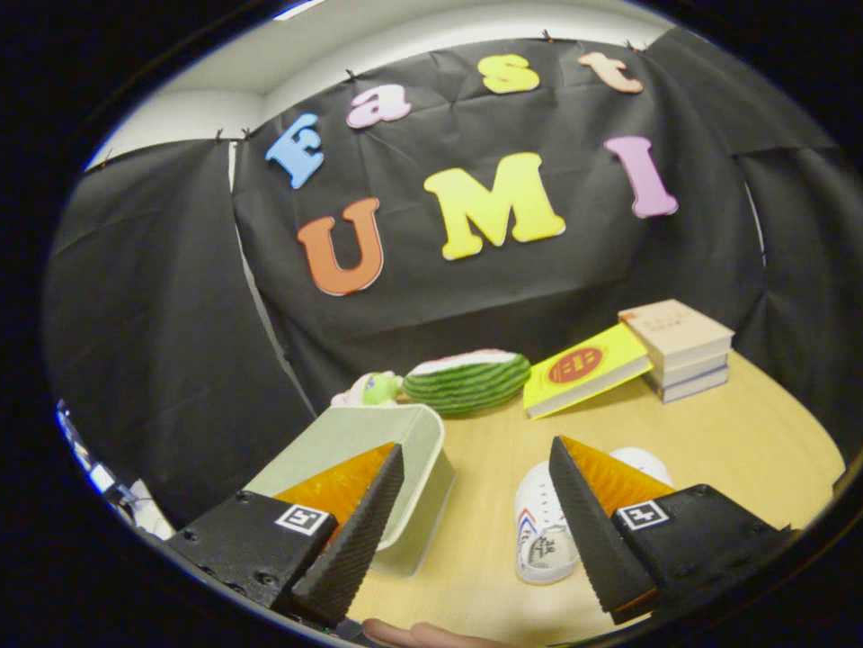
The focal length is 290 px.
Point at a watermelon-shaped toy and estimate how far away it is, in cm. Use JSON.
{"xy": [467, 380], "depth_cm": 59.6}
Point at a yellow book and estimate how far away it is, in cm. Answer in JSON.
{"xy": [582, 367], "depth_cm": 57.0}
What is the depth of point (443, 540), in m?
0.296
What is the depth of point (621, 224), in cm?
71.7
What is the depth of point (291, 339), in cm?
96.3
